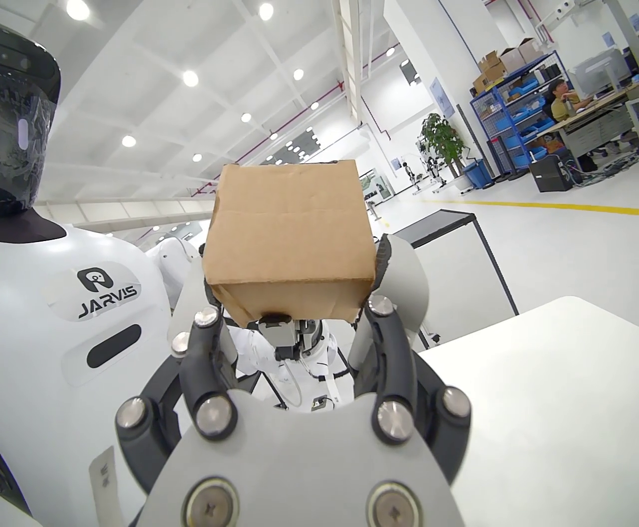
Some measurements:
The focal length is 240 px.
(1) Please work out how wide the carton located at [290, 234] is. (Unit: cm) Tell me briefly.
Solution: The carton located at [290, 234] measures 7.2cm across.
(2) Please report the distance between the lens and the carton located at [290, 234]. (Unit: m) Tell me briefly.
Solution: Along the camera's viewing axis, the carton located at [290, 234] is 0.108m out.
